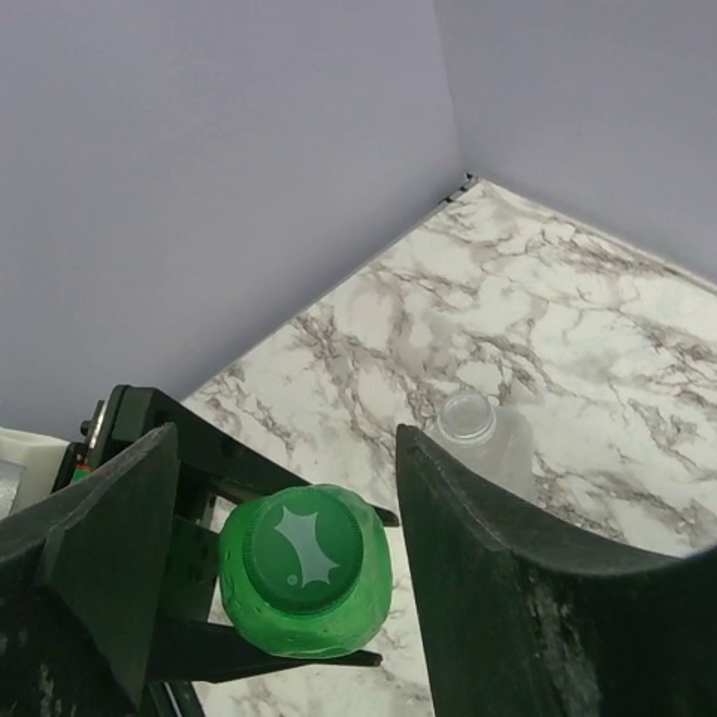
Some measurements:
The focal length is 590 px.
[request] Ignore everything else; how wide is the green cap?
A: 5 centimeters
B: 3 centimeters
[reply] B: 3 centimeters
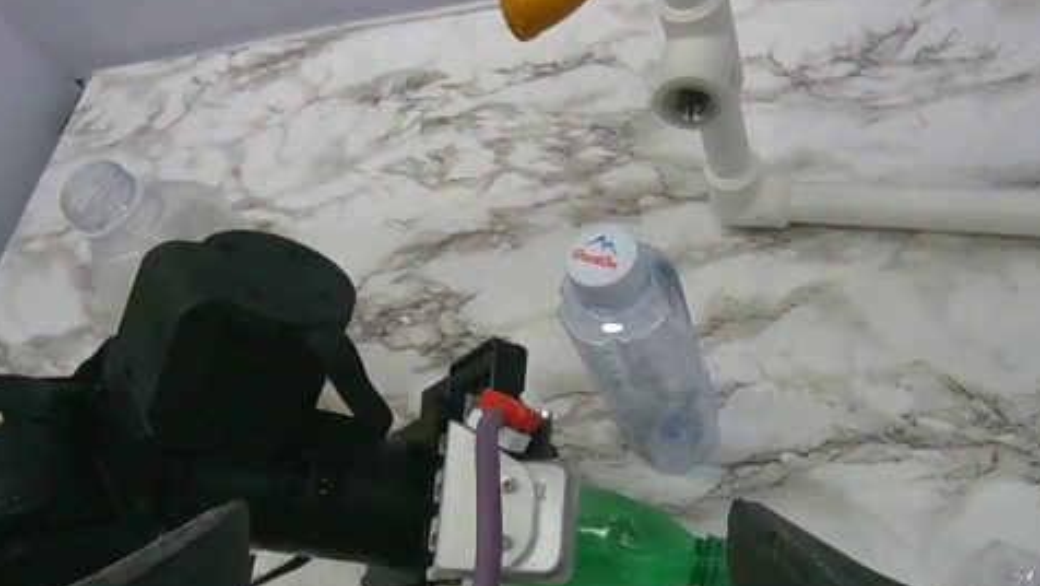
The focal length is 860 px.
[request] Ignore everything else; how wide is the white cap near (606, 267)?
A: 12 centimeters
B: 3 centimeters
C: 6 centimeters
D: 1 centimeter
[reply] B: 3 centimeters
